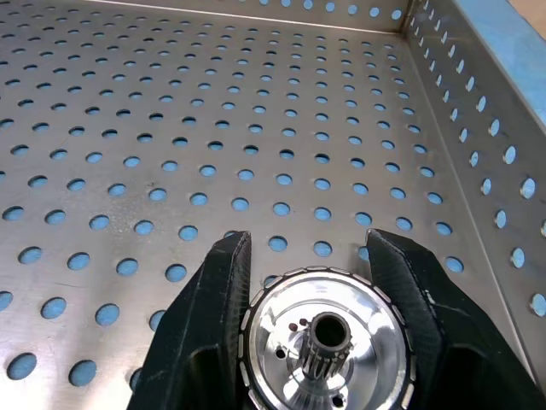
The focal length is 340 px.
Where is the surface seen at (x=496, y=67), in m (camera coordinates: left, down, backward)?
(-0.092, -0.056, -0.132)

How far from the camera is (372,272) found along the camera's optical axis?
10.3 centimetres

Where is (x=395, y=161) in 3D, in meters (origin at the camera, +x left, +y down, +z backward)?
(-0.060, -0.021, -0.159)

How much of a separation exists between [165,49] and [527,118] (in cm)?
19.1

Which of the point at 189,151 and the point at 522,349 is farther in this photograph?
the point at 189,151

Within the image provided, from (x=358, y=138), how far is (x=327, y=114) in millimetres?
22

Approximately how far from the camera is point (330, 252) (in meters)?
0.125

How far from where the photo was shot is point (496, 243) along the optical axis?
0.125m

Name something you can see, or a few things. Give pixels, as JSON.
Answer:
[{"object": "metal roller", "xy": [323, 342]}]

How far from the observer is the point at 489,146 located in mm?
133

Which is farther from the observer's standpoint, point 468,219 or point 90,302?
point 468,219

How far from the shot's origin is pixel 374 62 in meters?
0.217

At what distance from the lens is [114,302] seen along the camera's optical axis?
107 millimetres

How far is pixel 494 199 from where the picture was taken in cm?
12.8

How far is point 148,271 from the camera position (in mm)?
115

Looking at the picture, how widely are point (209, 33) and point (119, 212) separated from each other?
14.9 centimetres

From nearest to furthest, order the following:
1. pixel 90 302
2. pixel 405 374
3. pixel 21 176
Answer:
pixel 405 374
pixel 90 302
pixel 21 176

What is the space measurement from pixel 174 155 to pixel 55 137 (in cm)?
5.6
